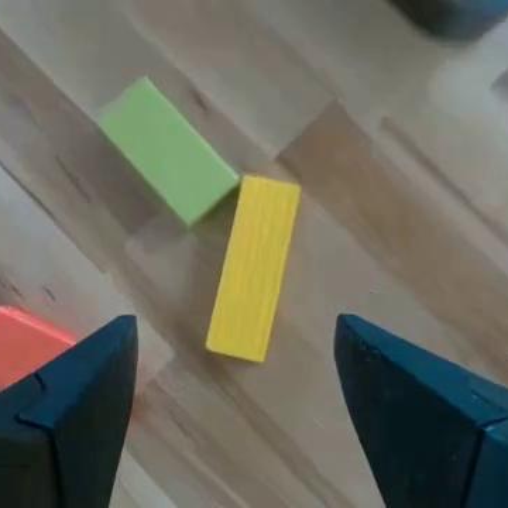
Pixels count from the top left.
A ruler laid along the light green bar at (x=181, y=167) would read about 6.1 cm.
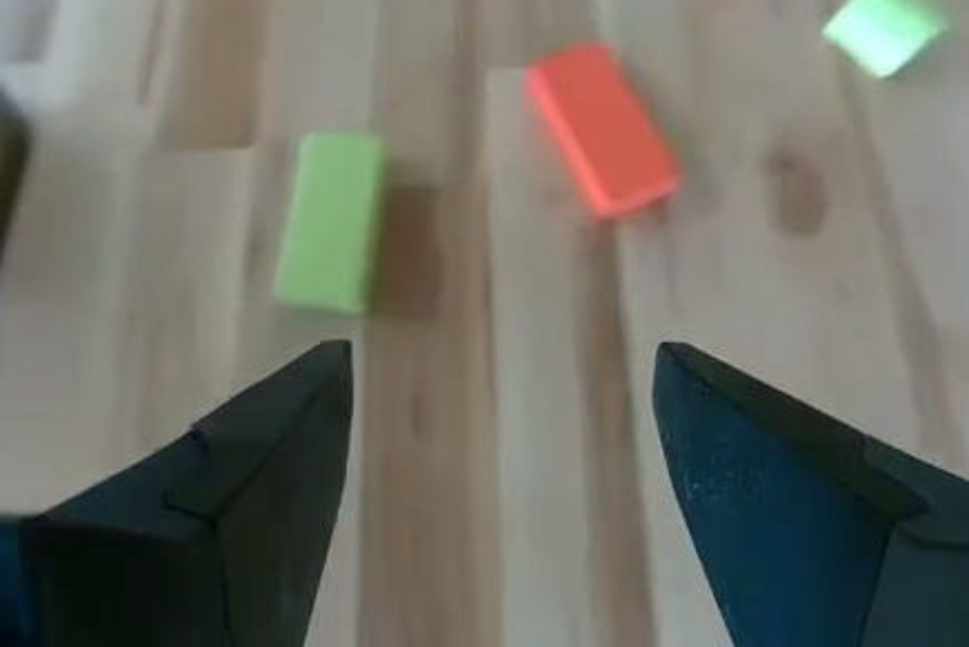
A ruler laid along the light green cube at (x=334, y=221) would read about 6.3 cm.
